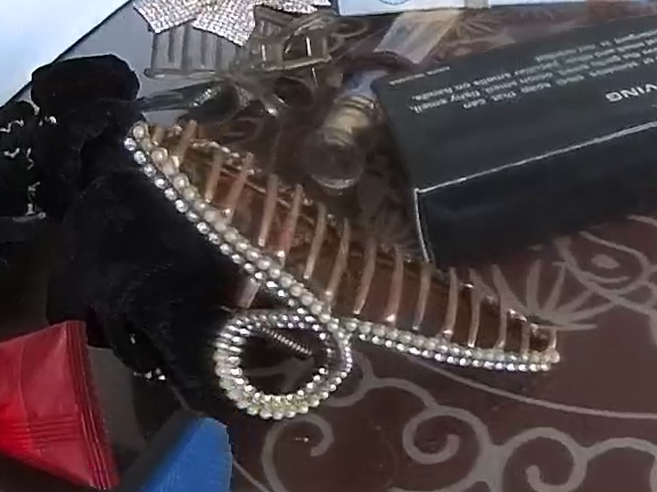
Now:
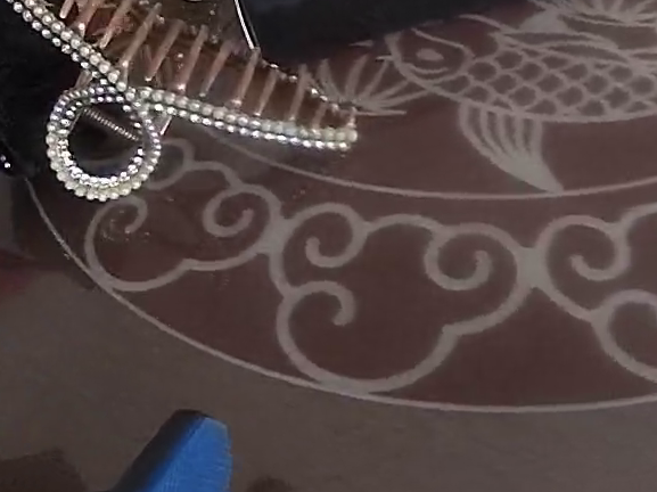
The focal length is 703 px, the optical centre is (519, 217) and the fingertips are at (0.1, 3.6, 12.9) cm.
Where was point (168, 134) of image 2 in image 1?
[357, 355]
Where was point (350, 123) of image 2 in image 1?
[552, 344]
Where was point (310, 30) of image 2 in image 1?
[481, 235]
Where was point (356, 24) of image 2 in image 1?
[526, 228]
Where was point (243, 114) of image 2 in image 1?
[455, 344]
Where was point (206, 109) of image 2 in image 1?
[419, 341]
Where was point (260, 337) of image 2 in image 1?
out of view
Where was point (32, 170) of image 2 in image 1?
[191, 383]
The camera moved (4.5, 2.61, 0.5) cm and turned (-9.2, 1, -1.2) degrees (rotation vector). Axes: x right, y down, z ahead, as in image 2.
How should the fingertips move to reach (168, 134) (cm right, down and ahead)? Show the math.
Match in image 1: (357, 355)
Lens distortion: too large to triangulate
Depth by eye ≈ 17.5 cm
Right of the camera ≈ -9.6 cm
Down from the camera ≈ -2.3 cm
Offset = (right, down, depth) - fingertips = (-9.6, -2.3, 17.5) - (0.1, 3.6, 12.9) = (-9.7, -5.9, 4.6) cm
Would the fingertips close on that exact spot? no
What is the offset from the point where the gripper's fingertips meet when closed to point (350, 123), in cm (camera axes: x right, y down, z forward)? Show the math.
Match in image 1: (552, 344)
Lens distortion: small
With the camera's turn undone = (552, 344) rotated by (9.2, -1, 1.2) degrees = (538, 230)
Parallax in x = 538 - 350 = 188 px
Pixels from centre = 538 - 519 = 19 px
Depth = (focal length × move right - pixels from centre × move ahead) / parallax = (703 × 4.5 - 19 × 0.5) / 188 = (3163.5 - 9.5) / 188 = 3154 / 188 = 16.8 cm
Right of the camera ≈ -4.2 cm
Down from the camera ≈ -2.3 cm
Offset = (right, down, depth) - fingertips = (-4.2, -2.3, 16.8) - (0.1, 3.6, 12.9) = (-4.3, -5.9, 3.9) cm
Would the fingertips close on that exact spot? no
